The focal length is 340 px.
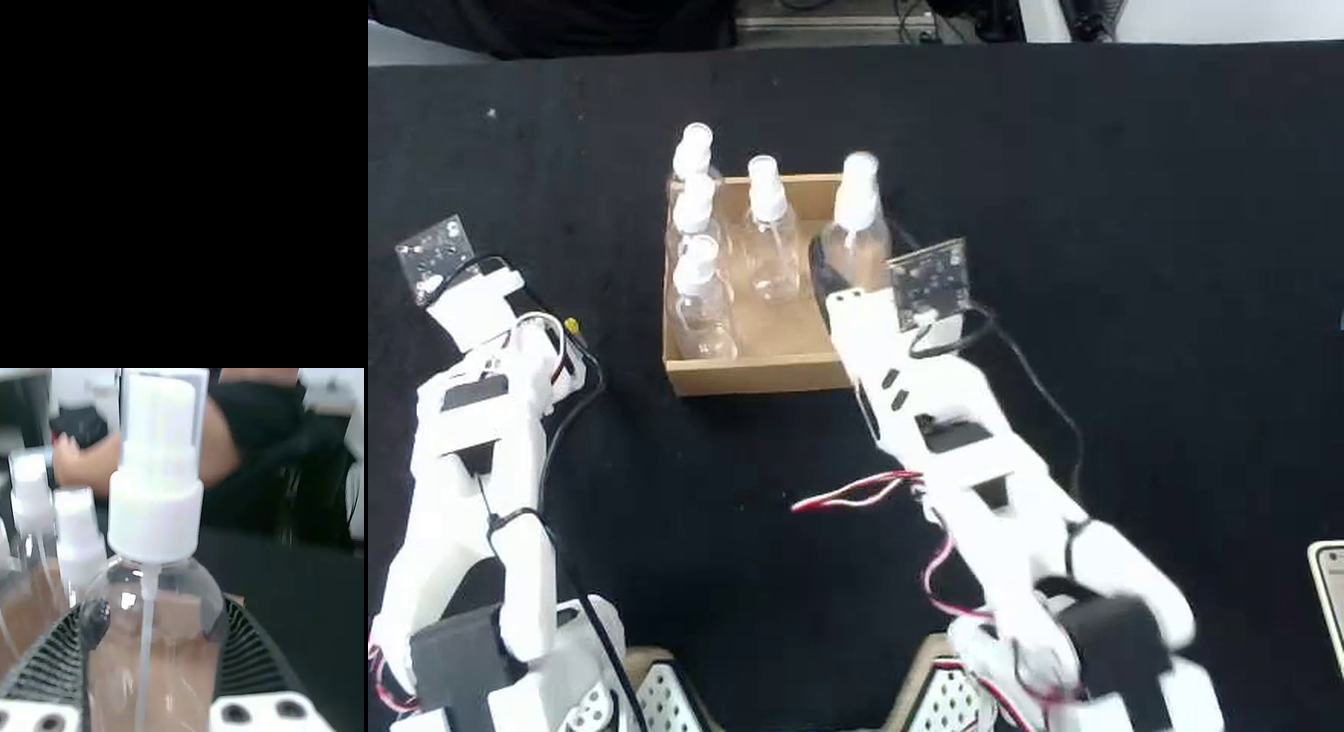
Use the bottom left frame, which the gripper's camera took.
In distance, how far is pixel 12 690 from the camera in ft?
0.26

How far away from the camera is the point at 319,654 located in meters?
0.26

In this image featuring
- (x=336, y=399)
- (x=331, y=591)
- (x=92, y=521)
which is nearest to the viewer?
(x=92, y=521)

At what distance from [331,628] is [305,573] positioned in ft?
0.22

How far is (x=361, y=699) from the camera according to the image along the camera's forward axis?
23.4cm

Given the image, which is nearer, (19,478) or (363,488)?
(19,478)

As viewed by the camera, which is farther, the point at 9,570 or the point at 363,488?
the point at 363,488

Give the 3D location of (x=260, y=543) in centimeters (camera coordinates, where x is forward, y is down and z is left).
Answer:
(37.5, -0.7, -8.5)

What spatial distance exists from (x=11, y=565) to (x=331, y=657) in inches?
8.94

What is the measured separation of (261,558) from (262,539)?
0.116ft

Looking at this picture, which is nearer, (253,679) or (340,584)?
(253,679)

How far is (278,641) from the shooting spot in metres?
0.27

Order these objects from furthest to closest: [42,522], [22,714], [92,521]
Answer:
[42,522], [92,521], [22,714]

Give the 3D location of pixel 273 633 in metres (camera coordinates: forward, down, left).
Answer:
(0.277, 0.066, -0.072)

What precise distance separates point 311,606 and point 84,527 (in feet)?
0.72

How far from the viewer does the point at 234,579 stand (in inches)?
12.84

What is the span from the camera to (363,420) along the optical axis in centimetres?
142.8

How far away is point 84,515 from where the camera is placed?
15.7 centimetres

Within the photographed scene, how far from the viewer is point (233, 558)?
352 millimetres

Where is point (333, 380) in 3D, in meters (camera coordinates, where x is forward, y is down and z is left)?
(1.466, -0.712, -0.637)

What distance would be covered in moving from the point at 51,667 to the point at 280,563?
291mm

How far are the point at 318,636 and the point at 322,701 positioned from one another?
5.6 cm

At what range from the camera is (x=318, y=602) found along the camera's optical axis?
1.003 feet
